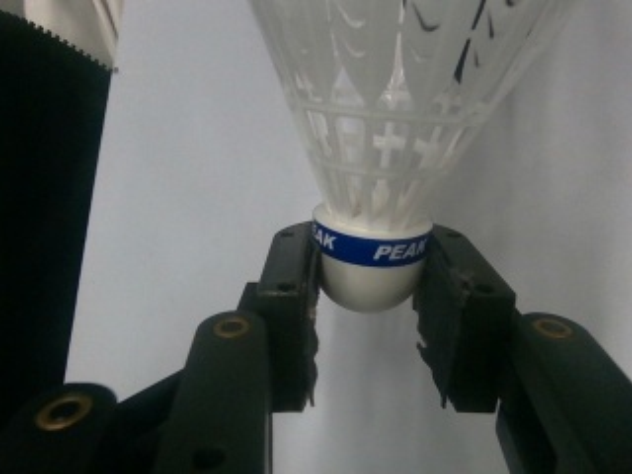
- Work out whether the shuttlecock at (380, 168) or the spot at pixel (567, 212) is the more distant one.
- the spot at pixel (567, 212)
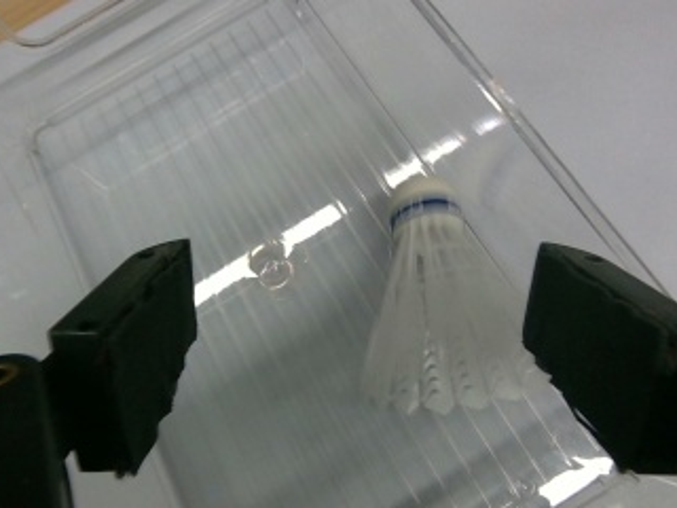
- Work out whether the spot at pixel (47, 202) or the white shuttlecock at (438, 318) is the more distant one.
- the spot at pixel (47, 202)
